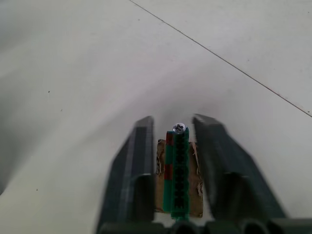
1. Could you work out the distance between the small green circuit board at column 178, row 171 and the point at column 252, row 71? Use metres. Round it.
~0.11 m
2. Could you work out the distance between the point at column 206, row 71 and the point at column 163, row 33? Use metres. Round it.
~0.06 m
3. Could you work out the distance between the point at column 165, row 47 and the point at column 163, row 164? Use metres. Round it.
~0.11 m
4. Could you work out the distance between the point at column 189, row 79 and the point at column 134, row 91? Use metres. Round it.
~0.05 m
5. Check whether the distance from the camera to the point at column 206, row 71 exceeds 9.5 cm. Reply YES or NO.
YES.
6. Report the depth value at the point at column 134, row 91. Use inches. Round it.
Its depth is about 6 in.
